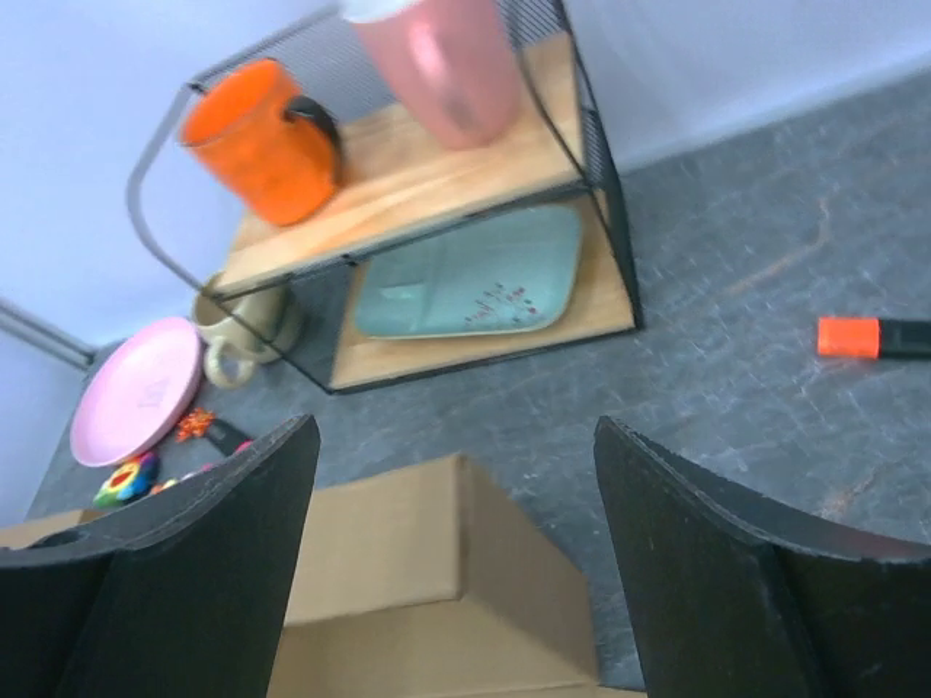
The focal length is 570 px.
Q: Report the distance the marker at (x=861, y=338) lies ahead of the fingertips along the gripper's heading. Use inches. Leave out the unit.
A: 6.0
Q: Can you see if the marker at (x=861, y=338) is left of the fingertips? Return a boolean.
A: False
